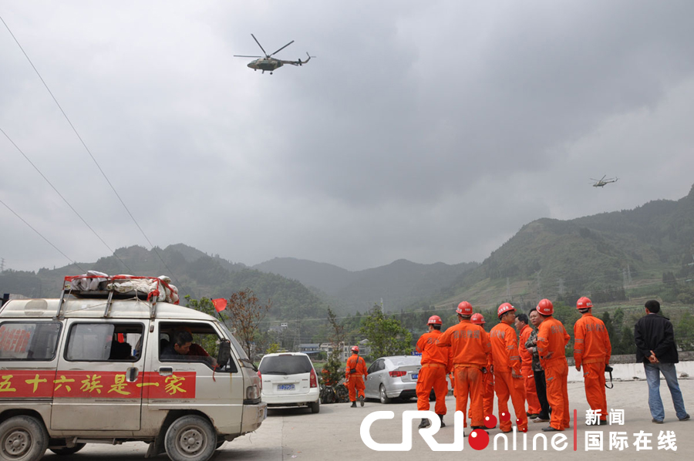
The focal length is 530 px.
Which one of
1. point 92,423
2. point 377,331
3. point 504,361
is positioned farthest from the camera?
point 377,331

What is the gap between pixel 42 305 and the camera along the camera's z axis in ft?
24.4

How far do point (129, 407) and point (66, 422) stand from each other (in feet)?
2.67

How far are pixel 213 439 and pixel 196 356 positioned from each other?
3.72ft

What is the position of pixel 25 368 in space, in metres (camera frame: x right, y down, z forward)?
(-4.23, 1.82, 7.02)

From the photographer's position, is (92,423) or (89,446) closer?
(92,423)

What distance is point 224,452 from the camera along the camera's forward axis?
8281 millimetres

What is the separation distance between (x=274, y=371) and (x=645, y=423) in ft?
28.1

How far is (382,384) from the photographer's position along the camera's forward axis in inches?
651

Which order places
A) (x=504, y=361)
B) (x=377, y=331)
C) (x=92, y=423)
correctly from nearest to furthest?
(x=92, y=423), (x=504, y=361), (x=377, y=331)

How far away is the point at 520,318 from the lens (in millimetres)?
10633

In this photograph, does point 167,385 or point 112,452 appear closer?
point 167,385

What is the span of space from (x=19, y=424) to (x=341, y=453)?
13.8 feet

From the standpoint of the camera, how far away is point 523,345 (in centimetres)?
984

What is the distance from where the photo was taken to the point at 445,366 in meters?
9.04

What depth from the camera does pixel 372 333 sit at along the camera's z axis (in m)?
26.0

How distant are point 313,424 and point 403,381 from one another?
5112mm

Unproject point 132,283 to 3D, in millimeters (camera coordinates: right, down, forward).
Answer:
(-3098, 762, 7684)

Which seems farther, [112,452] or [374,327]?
[374,327]

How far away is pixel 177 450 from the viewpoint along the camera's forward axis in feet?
23.0

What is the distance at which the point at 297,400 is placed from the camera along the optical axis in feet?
44.8

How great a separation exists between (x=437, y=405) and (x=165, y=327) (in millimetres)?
4657

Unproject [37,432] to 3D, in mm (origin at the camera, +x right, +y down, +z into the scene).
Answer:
(-3996, 2602, 6875)
